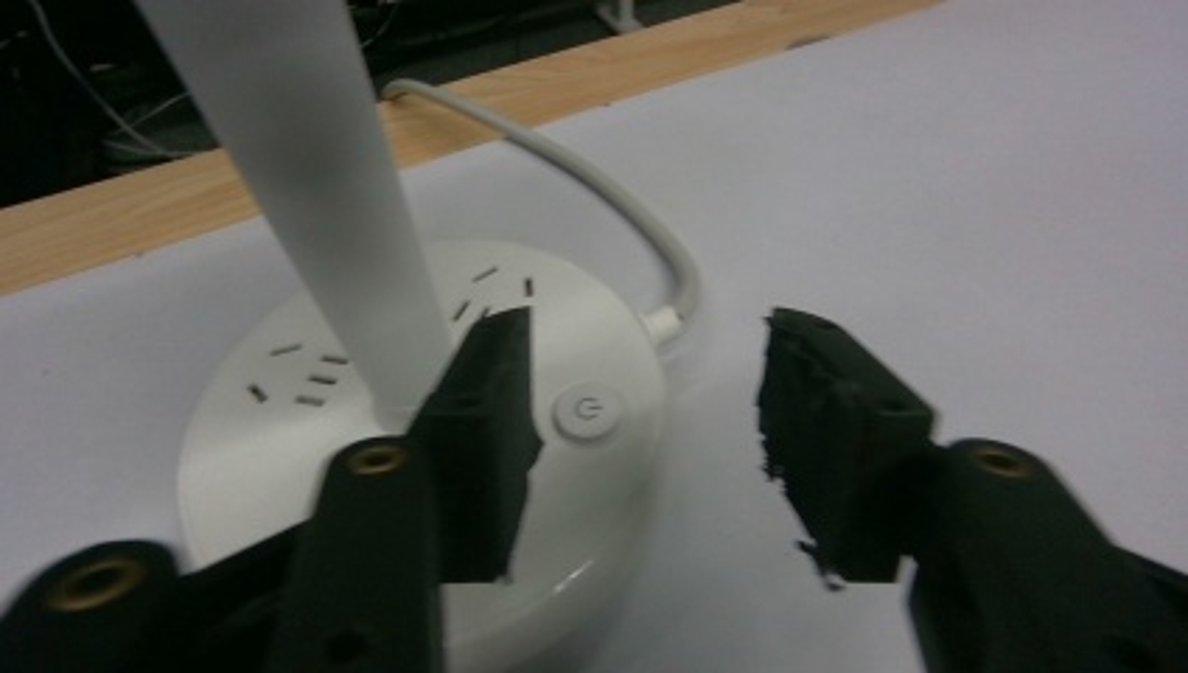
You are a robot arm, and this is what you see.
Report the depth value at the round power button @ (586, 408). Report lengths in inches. 5.7 inches
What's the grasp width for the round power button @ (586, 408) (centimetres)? 1.6 centimetres
